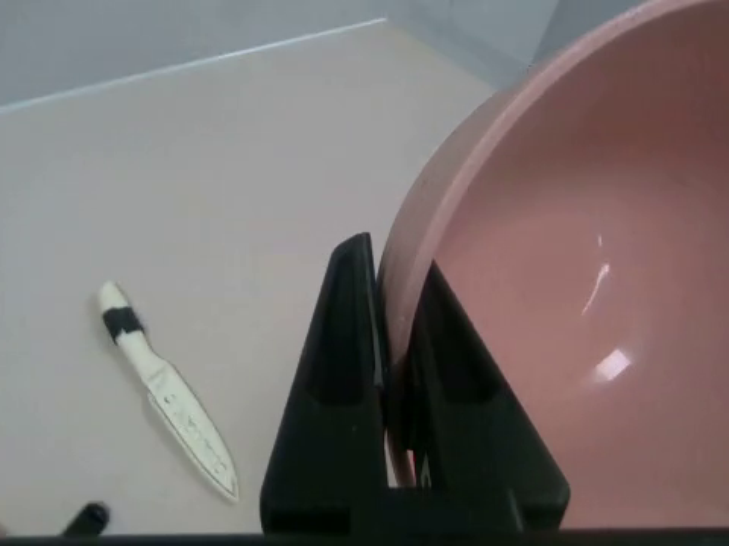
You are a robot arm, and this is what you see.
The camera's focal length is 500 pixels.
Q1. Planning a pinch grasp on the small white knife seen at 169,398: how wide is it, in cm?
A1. About 2.7 cm, judging by the image.

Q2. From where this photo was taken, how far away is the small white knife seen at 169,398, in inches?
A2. It's roughly 14.0 in from the lens.

